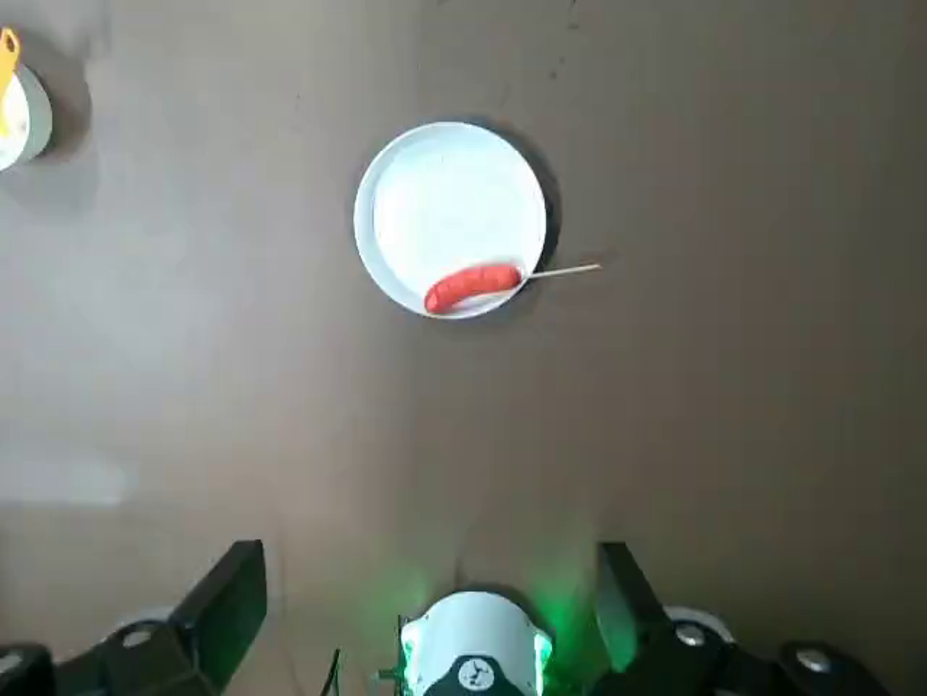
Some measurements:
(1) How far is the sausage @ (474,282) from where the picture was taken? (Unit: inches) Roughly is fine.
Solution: 21in
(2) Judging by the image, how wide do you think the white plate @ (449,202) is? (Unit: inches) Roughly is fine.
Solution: 7in
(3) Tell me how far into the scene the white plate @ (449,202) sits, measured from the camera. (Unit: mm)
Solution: 544mm
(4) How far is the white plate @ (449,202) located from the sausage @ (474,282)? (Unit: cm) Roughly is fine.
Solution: 8cm
